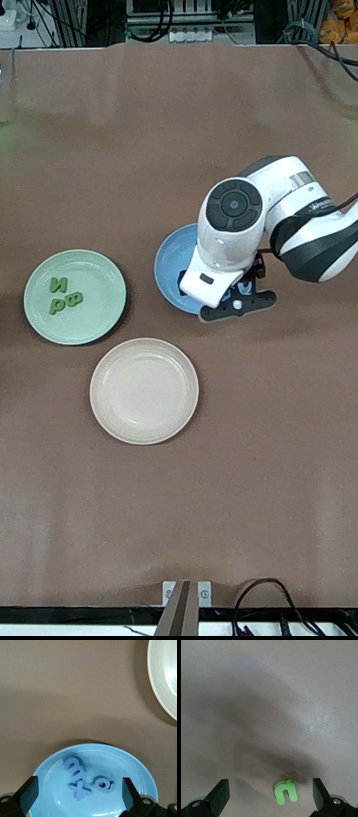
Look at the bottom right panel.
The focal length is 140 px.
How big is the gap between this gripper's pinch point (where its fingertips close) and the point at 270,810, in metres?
0.04

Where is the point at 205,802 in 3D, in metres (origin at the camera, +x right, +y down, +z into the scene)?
(-0.049, 0.058, 0.114)

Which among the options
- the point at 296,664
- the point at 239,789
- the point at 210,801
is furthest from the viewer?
the point at 239,789

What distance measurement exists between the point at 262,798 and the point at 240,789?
0.03 meters

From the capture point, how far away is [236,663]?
14.5cm

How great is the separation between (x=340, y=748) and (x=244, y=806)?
129 millimetres

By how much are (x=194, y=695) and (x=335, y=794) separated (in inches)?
7.47

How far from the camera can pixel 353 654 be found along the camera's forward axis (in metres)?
0.14

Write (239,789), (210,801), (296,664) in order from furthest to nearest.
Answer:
(239,789) > (296,664) > (210,801)

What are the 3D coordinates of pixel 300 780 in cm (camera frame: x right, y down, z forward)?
(3.5, 5.9, 16.0)

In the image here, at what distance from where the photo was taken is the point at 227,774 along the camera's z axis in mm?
162

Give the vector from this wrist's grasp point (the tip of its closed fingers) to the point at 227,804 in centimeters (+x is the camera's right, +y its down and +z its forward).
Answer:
(-5.0, 2.8, 0.4)

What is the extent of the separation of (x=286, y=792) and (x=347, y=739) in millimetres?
92

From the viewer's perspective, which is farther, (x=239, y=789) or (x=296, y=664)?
(x=239, y=789)

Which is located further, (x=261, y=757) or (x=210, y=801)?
(x=261, y=757)

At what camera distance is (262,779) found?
0.16 m

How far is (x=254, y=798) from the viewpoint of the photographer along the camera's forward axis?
16.5 centimetres

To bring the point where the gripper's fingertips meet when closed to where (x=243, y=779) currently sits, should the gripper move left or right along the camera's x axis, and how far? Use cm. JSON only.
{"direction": "left", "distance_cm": 3.1}

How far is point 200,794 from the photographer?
0.17 metres

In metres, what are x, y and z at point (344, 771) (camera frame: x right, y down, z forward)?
(0.086, 0.050, 0.156)

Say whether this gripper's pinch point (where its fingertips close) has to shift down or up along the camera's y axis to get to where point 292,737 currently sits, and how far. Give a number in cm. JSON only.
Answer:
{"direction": "up", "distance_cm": 5.1}

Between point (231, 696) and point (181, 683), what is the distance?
0.168 ft

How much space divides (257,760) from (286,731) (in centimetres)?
4.5

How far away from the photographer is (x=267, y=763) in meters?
0.16

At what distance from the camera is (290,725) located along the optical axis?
15.1 cm

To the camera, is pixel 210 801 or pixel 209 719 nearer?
pixel 210 801

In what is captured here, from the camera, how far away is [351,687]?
14.3 centimetres
